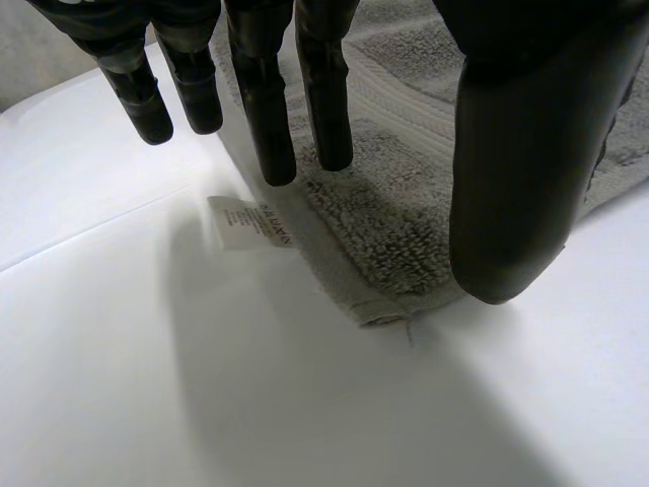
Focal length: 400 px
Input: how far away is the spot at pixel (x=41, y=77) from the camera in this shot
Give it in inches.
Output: The depth of the spot at pixel (x=41, y=77) is 24.2 in.
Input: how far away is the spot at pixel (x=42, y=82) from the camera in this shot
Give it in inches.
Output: The depth of the spot at pixel (x=42, y=82) is 24.4 in.
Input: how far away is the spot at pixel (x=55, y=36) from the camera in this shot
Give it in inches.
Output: The depth of the spot at pixel (x=55, y=36) is 23.4 in.
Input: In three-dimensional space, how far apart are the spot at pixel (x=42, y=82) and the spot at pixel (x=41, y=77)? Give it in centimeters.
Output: As the crow flies, the spot at pixel (x=42, y=82) to the spot at pixel (x=41, y=77) is 0.8 cm.
